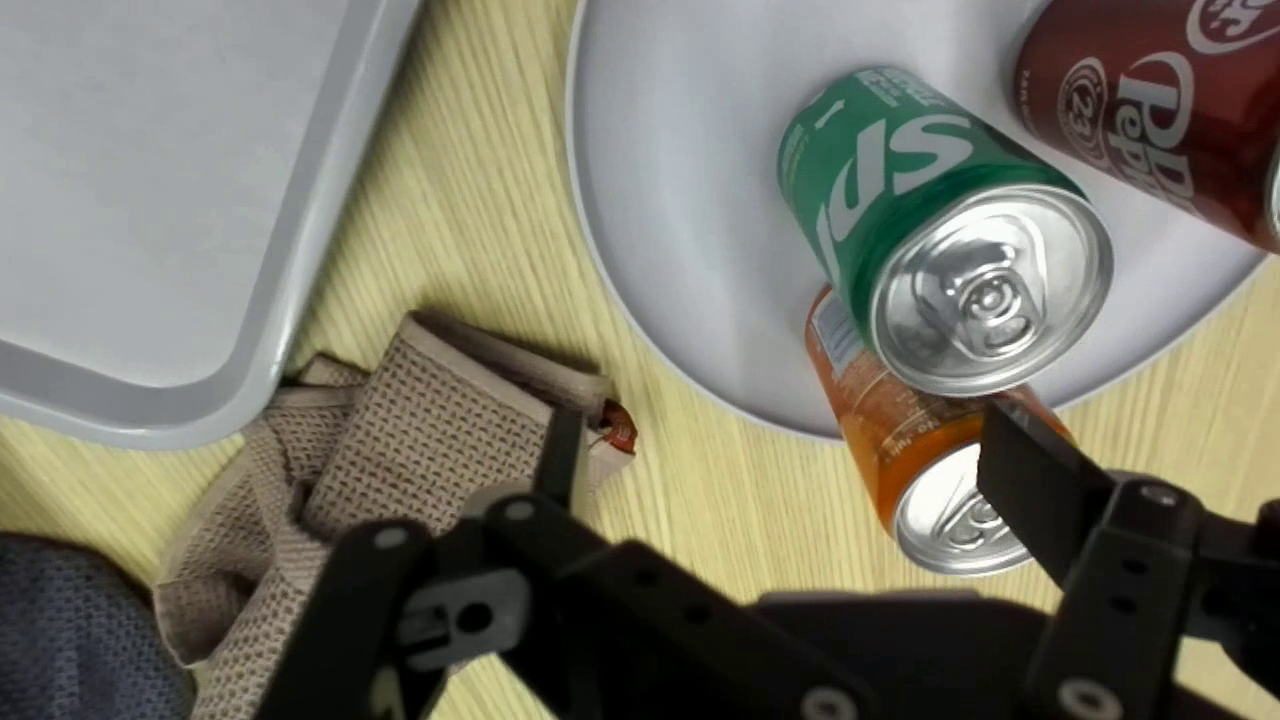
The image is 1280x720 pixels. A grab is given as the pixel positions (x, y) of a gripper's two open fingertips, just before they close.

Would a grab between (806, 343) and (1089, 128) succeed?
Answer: Yes

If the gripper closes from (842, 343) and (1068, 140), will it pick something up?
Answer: Yes

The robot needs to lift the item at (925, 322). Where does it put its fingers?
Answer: [[821, 338], [1071, 127]]

